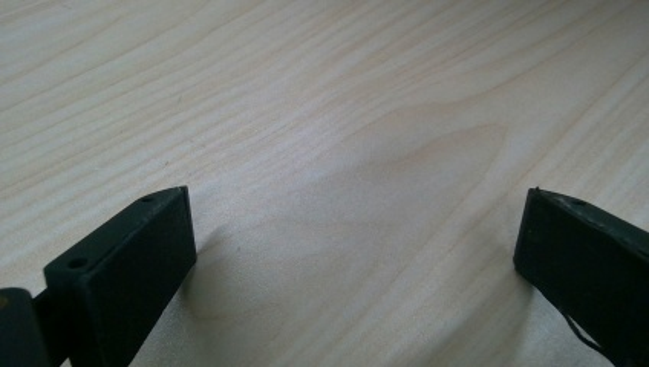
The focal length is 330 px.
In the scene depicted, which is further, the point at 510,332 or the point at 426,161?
the point at 426,161

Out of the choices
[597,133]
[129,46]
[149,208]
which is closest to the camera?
[149,208]

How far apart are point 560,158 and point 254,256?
107 millimetres

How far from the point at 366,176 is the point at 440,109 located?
0.04 meters

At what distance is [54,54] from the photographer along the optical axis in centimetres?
13.8

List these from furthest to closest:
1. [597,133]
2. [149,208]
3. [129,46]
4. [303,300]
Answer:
[129,46] → [597,133] → [303,300] → [149,208]

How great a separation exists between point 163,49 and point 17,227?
0.08 meters

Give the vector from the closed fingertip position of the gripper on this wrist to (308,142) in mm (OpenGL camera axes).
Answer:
(-15, 22, -3)

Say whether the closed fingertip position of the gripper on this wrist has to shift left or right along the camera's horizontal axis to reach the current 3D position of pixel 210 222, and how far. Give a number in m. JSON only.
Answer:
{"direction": "left", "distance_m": 0.046}

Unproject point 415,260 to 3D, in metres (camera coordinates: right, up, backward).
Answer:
(0.027, -0.023, -0.098)

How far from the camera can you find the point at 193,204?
4.23 inches

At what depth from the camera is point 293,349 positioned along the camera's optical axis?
0.09m

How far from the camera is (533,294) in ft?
0.31

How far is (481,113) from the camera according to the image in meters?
0.12

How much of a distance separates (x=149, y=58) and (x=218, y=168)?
0.06 meters

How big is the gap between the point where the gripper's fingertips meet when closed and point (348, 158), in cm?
1.6

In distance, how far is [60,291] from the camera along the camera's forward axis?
5.3cm

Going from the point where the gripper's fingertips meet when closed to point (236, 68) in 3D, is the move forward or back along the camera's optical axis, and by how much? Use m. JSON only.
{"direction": "forward", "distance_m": 0.019}

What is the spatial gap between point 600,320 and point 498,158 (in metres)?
0.06

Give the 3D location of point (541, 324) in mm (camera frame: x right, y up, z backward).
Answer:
(59, -39, -90)

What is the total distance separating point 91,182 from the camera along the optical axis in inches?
4.38

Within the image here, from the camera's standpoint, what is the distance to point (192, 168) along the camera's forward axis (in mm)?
113

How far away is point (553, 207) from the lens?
7.1 centimetres

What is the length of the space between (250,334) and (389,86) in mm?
98

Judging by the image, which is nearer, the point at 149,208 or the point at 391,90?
the point at 149,208

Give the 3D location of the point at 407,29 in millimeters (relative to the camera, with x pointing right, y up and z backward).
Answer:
(35, 66, -141)

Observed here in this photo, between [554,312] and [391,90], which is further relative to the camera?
[391,90]
